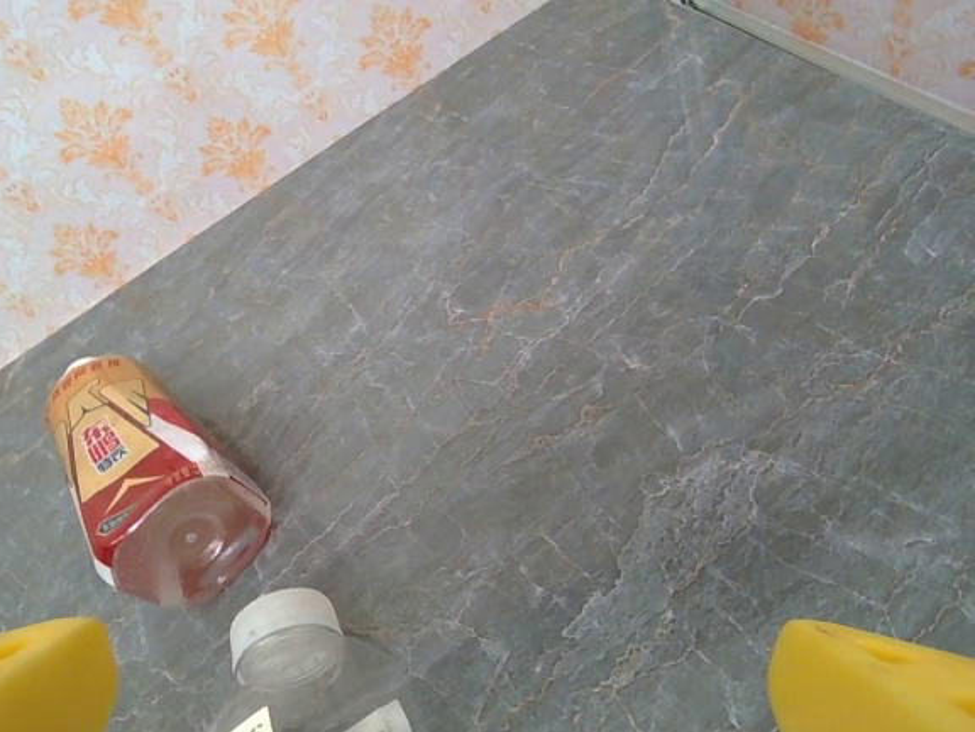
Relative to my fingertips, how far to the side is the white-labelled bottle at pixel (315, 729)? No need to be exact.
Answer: 5 cm left
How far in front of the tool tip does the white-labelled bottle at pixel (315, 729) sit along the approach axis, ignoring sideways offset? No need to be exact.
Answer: approx. 10 cm
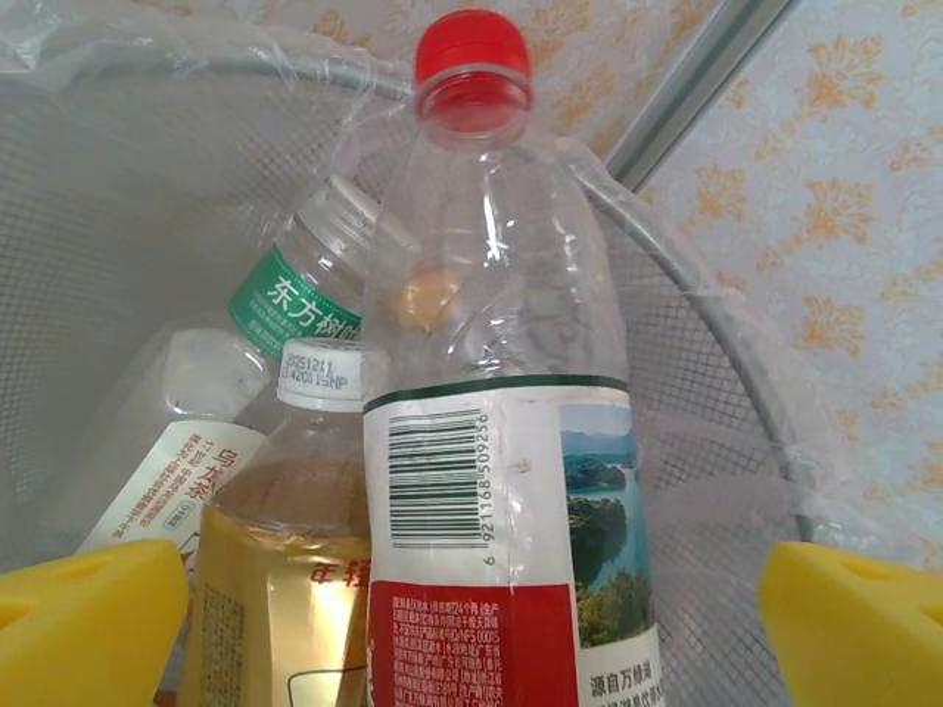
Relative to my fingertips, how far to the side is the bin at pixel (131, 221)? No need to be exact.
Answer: 11 cm left
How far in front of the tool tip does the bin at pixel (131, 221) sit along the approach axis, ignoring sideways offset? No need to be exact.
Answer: approx. 11 cm
